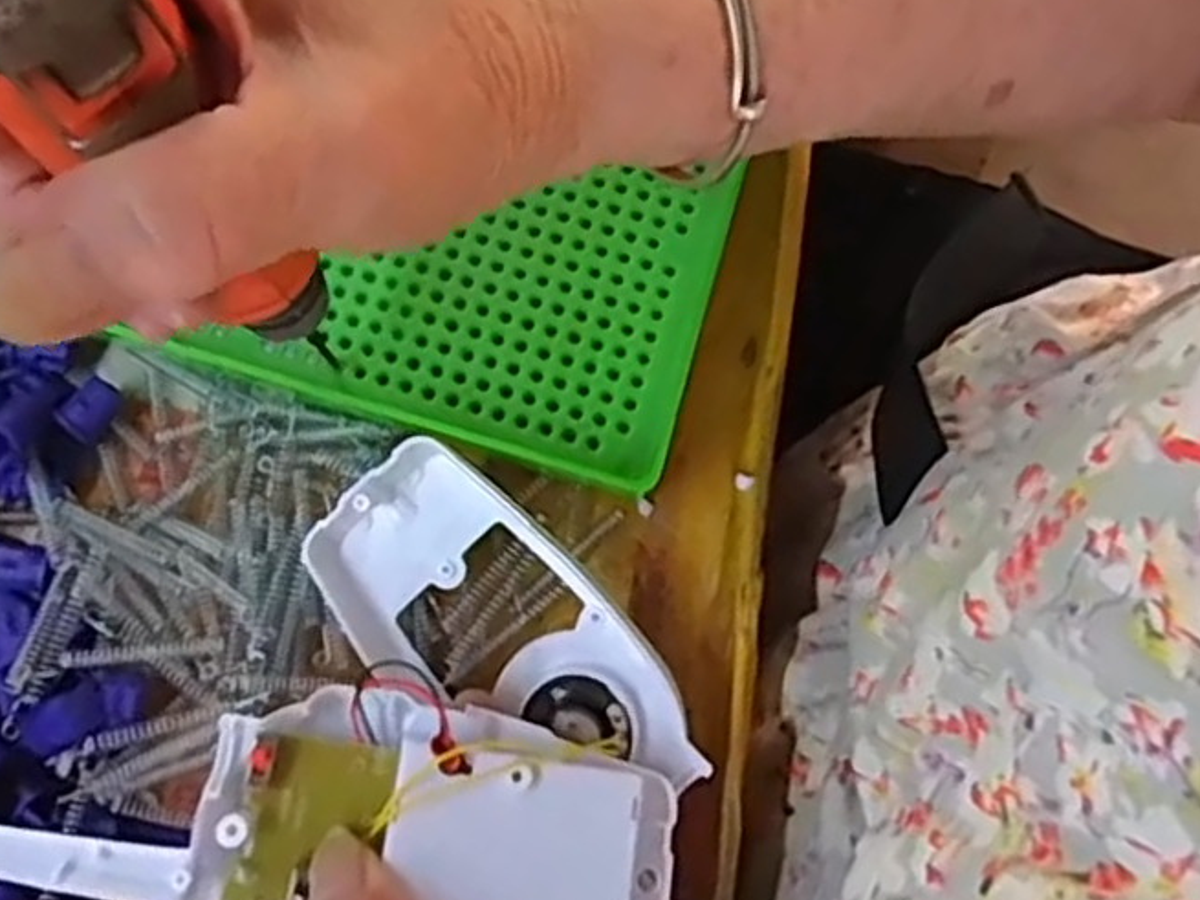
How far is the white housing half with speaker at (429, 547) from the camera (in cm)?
29.9
